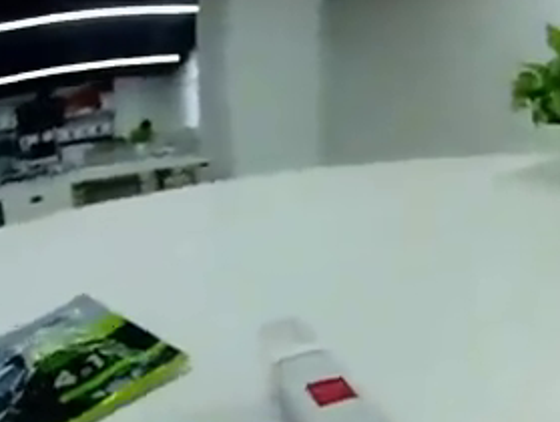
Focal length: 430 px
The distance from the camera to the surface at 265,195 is 77 cm.
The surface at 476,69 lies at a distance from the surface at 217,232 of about 267 cm.
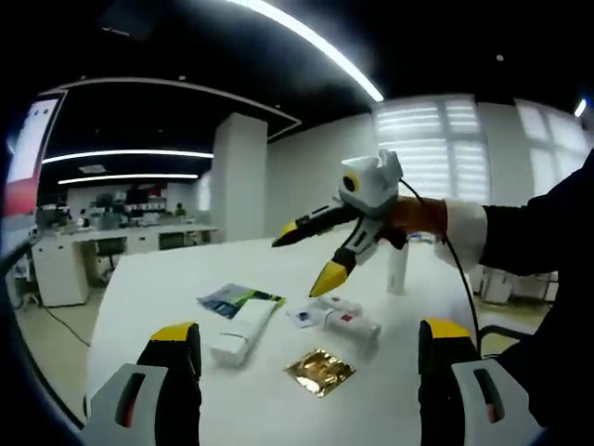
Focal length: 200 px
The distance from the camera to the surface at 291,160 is 362 cm.
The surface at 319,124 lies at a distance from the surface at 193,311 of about 355 cm.
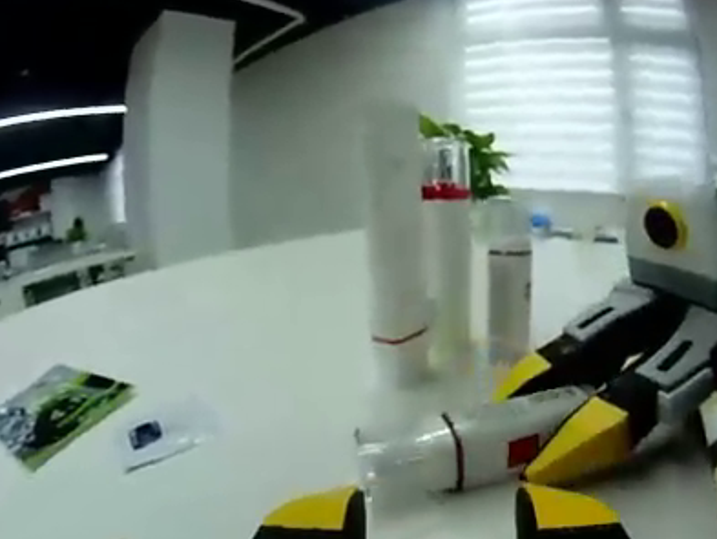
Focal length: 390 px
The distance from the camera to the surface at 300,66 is 328 cm.
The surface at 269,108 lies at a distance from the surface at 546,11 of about 264 cm.
